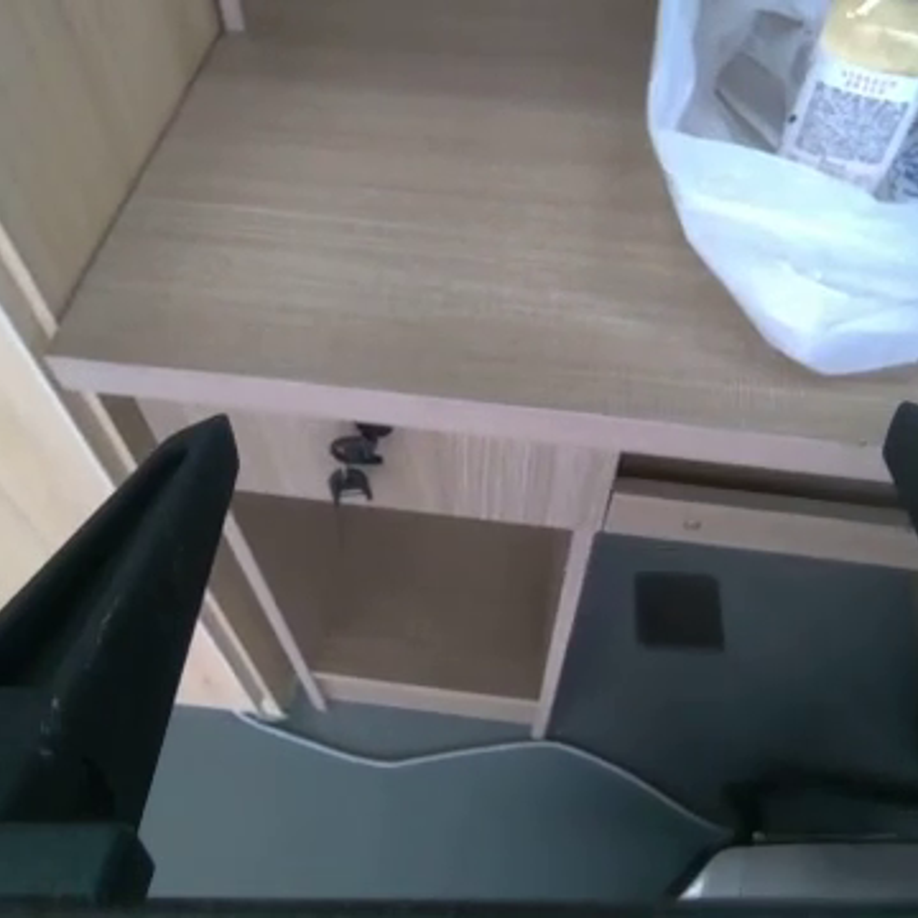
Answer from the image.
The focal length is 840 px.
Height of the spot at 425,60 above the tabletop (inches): 0
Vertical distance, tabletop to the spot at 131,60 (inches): 2
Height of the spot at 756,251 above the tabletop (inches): 2
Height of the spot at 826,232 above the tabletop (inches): 3
